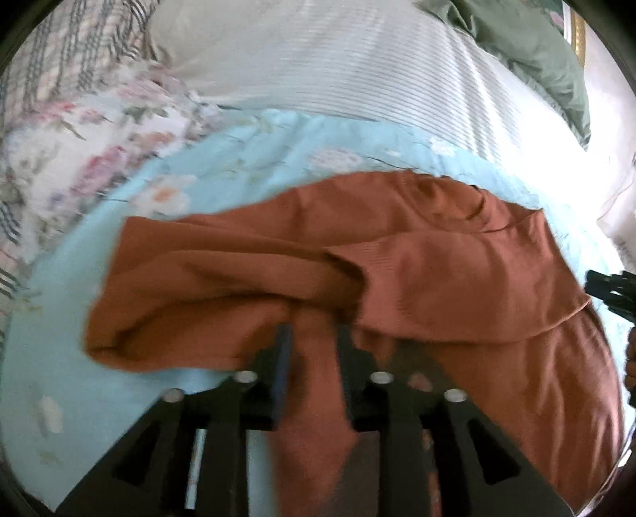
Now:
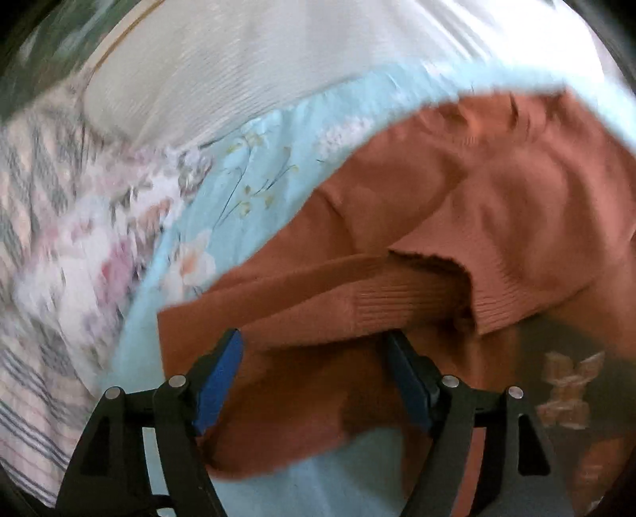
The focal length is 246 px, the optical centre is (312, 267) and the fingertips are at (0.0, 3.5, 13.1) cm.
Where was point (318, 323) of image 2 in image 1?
[251, 272]
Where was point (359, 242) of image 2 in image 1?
[305, 236]
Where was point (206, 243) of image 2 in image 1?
[186, 185]
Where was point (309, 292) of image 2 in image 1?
[253, 250]
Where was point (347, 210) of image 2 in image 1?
[308, 213]
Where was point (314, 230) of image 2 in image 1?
[277, 215]
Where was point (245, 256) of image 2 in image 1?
[215, 209]
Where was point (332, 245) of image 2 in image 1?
[284, 230]
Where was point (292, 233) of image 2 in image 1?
[260, 210]
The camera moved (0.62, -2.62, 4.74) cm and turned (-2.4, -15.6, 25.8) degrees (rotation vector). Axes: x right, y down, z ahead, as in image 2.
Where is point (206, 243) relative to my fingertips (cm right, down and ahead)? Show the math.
Match in image 1: (186, 185)
Lens distortion: too large to triangulate
Estimated depth ≈ 26.0 cm
Right of the camera ≈ -12.2 cm
Down from the camera ≈ -2.7 cm
Offset = (right, down, depth) − fingertips = (-12.2, -2.7, 26.0) − (0.0, 3.5, 13.1) = (-12.2, -6.2, 12.9) cm
Would the fingertips close on that exact spot? no
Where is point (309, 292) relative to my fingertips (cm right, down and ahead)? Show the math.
Match in image 1: (253, 250)
Lens distortion: small
With the camera's turn undone = (253, 250) rotated by (2.4, 15.6, -25.8) degrees = (315, 253)
Shift in y = 253 − 292 = -39 px
Pixels from centre = 253 − 267 = -14 px
Depth = (focal length × move down − pixels from centre × move ahead) / shift = (246 × (-2.62) − (-14) × 4.74) / (-39) = (-644.52 − (-66.36)) / (-39) = -578.16 / (-39) = 14.8 cm
Right of the camera = (x − centre x) × depth / focal length = (309 − 312) × 14.8 / 246 = -0.2 cm
Down from the camera = (y − centre y) × depth / focal length = (292 − 267) × 14.8 / 246 = 1.5 cm
Offset = (right, down, depth) − fingertips = (-0.2, 1.5, 14.8) − (0.0, 3.5, 13.1) = (-0.2, -2.0, 1.7) cm
Would the fingertips close on that exact spot? no
